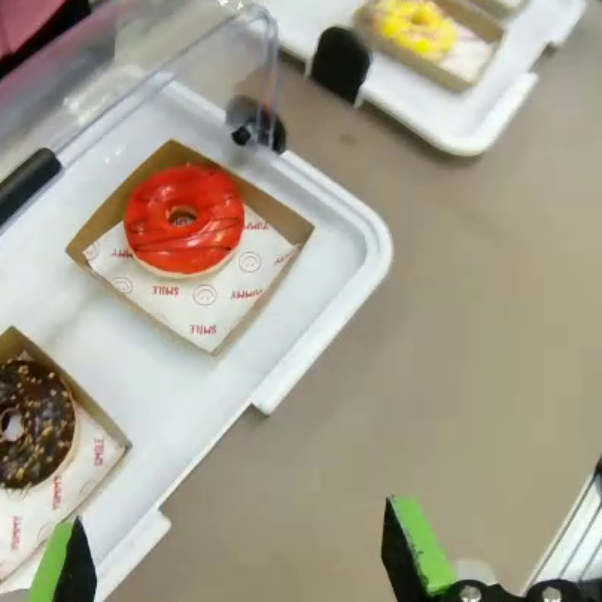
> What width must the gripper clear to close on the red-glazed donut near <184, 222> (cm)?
8.9 cm
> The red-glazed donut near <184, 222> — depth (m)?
0.412 m
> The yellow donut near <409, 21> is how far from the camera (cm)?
46.0 cm
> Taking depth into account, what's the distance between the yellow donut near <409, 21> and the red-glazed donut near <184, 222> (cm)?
33.4 cm
